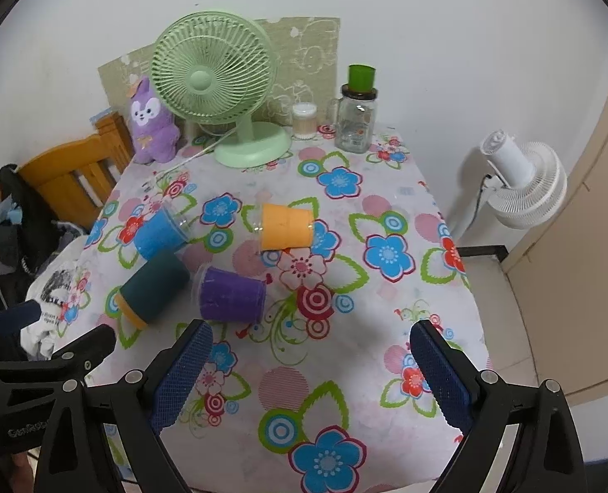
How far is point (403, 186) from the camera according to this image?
0.459 metres

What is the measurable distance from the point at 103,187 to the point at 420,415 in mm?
984

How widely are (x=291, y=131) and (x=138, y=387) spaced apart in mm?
611

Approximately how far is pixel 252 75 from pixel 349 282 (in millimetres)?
339

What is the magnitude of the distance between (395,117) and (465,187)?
0.413 metres

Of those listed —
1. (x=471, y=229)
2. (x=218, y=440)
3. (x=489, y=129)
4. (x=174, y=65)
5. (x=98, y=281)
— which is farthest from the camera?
(x=471, y=229)

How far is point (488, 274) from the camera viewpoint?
45.09 inches

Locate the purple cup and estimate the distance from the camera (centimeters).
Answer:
(231, 295), 27.3 centimeters

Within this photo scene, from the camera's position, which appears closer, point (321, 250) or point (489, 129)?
point (321, 250)

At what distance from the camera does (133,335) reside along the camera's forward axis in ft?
0.977

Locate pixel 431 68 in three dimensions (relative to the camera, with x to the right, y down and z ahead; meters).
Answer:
(0.310, -0.444, 0.460)

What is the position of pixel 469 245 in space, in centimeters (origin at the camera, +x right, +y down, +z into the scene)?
(86.4, -1.1, 114.8)

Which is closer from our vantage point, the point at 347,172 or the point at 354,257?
the point at 354,257

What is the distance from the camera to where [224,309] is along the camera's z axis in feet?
0.890

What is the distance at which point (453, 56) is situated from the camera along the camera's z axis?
16.60 inches

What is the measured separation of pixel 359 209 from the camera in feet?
1.385

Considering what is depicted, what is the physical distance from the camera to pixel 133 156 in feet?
1.878

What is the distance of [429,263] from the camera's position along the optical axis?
1.172 feet
